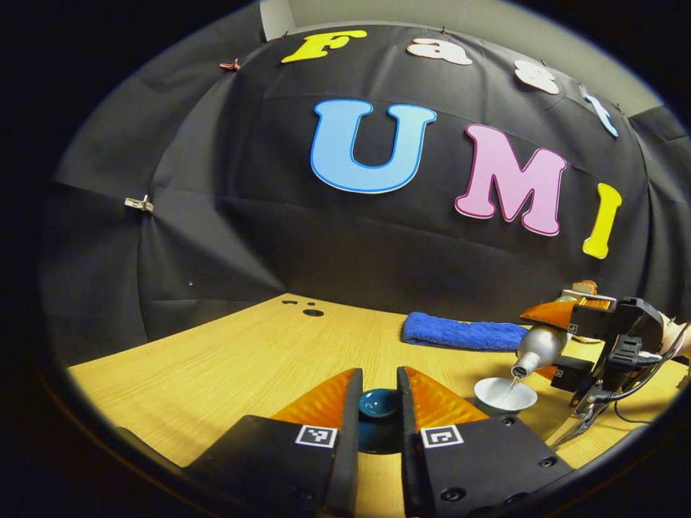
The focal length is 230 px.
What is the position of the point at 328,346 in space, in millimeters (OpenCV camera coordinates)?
(-34, 177, 387)

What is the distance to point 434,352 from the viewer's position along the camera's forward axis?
0.395 meters

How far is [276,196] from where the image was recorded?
0.600 m

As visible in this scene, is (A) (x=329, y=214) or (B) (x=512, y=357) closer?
(B) (x=512, y=357)

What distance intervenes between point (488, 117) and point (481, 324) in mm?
694

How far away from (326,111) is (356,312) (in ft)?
2.157

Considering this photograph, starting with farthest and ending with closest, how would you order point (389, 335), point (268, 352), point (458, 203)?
point (458, 203), point (389, 335), point (268, 352)

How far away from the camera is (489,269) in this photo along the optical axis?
549 mm

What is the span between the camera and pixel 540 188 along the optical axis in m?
0.460

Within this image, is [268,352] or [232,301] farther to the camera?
[232,301]

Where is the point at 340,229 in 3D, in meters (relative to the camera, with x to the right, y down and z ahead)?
(-0.013, -0.090, 0.606)

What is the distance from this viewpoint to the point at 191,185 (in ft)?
1.698

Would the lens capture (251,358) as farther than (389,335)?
No

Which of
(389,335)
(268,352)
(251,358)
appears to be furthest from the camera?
(389,335)

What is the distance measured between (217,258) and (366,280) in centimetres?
44.3

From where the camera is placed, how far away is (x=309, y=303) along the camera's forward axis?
65.1cm

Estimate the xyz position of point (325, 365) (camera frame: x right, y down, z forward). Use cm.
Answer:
(-3.4, 17.9, 31.1)

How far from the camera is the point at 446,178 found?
52.4cm

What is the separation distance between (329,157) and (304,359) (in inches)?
20.75

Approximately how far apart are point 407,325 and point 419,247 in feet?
0.755

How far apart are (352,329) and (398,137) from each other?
56.1cm

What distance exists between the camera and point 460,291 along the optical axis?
0.580m

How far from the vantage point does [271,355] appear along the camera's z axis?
31.2 cm
